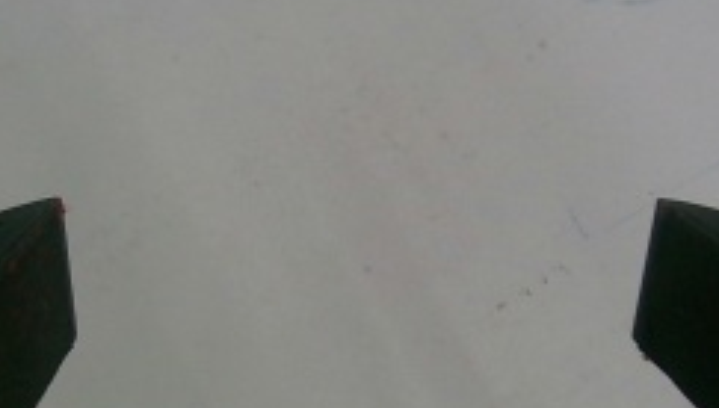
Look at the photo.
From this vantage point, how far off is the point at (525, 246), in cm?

27.7 cm from the camera.

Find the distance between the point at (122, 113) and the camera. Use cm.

About 27.1 cm from the camera.

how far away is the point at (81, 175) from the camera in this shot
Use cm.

I'd estimate 26.8 cm.

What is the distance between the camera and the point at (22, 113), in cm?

The depth is 26.8 cm.

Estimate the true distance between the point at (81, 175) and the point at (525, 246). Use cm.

Best guess: 19.2 cm.

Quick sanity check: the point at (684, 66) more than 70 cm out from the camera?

No

